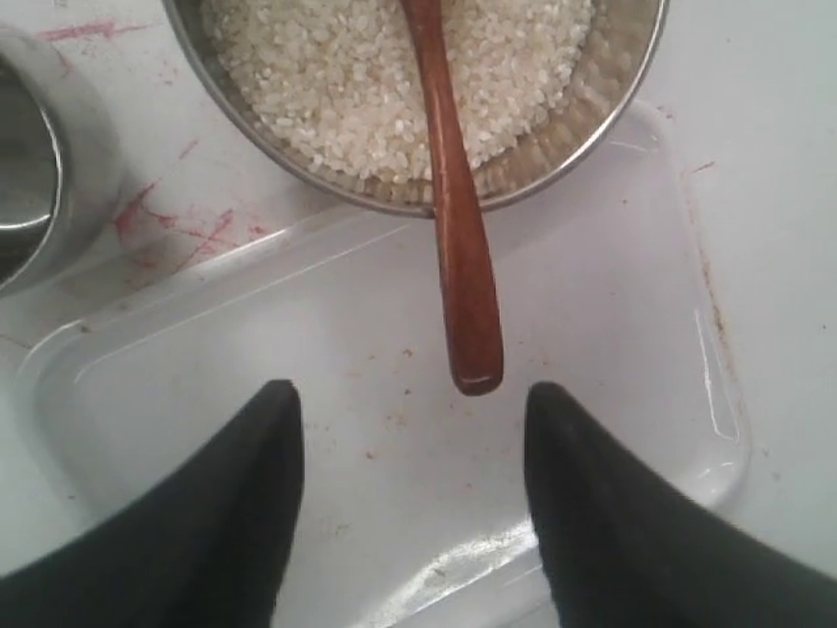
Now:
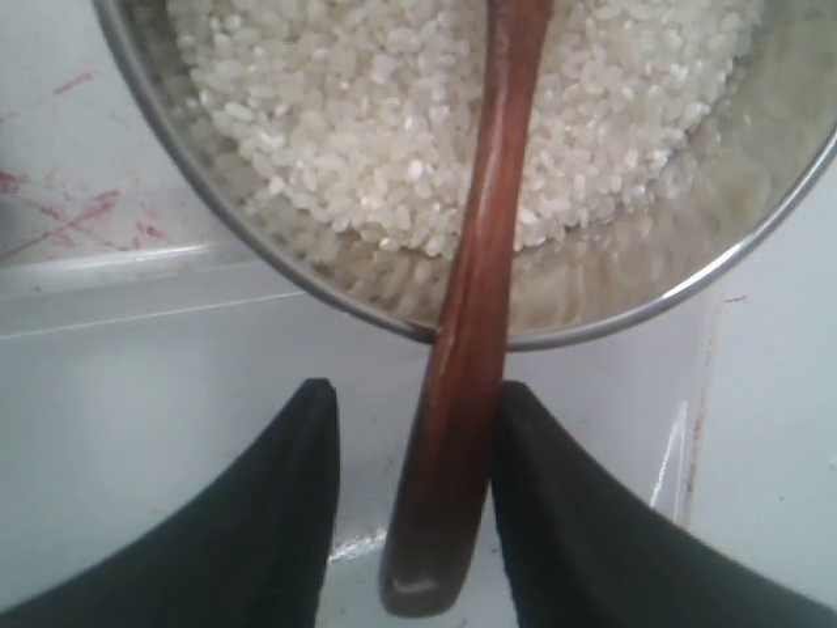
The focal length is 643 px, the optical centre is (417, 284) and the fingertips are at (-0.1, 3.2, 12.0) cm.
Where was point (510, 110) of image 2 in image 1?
[433, 64]
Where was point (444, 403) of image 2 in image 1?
[449, 244]
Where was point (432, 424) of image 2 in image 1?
[447, 260]
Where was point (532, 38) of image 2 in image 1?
[434, 20]
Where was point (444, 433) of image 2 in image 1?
[455, 261]
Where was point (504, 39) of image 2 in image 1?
[419, 27]
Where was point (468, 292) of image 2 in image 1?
[442, 176]
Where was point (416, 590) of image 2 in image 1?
[477, 381]
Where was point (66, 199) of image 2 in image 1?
[202, 223]
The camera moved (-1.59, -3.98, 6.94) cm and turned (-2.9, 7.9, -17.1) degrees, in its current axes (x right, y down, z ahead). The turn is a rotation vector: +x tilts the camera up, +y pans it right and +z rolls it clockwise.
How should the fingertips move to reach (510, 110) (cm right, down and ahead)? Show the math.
Match in image 1: (433, 64)
Lens distortion: small
Without the rotation = (433, 64) rotated by (2.9, -7.9, 17.1) degrees = (415, 29)
Parallax in x = 415 - 510 = -95 px
Pixels from centre = 415 - 417 = -2 px
Depth = (focal length * move right - pixels from centre * move ahead) / parallax = (643 * (-1.59) - (-2) * 6.94) / (-95) = (-1022.37 - (-13.88)) / (-95) = -1008.49 / (-95) = 10.6 cm
Right of the camera = (x - centre x) * depth / focal length = (510 - 417) * 10.6 / 643 = 1.5 cm
Down from the camera = (y - centre y) * depth / focal length = (110 - 284) * 10.6 / 643 = -2.9 cm
Offset = (right, down, depth) - fingertips = (1.5, -2.9, 10.6) - (-0.1, 3.2, 12.0) = (1.6, -6.1, -1.4) cm
If I closed now, would that point be between the fingertips? no
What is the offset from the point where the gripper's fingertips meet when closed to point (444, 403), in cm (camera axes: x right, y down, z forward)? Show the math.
Match in image 1: (449, 244)
Lens distortion: small
Without the rotation = (449, 244) rotated by (2.9, -7.9, 17.1) degrees = (377, 210)
Parallax in y = 210 - 403 = -193 px
Pixels from centre = 210 - 284 = -74 px
Depth = (focal length * move down - pixels from centre * move ahead) / parallax = (643 * (-3.98) - (-74) * 6.94) / (-193) = (-2559.14 - (-513.56)) / (-193) = -2045.58 / (-193) = 10.6 cm
Right of the camera = (x - centre x) * depth / focal length = (444 - 417) * 10.6 / 643 = 0.4 cm
Down from the camera = (y - centre y) * depth / focal length = (403 - 284) * 10.6 / 643 = 2.0 cm
Offset = (right, down, depth) - fingertips = (0.4, 2.0, 10.6) - (-0.1, 3.2, 12.0) = (0.5, -1.2, -1.4) cm
If I closed now, would that point be between the fingertips? maybe
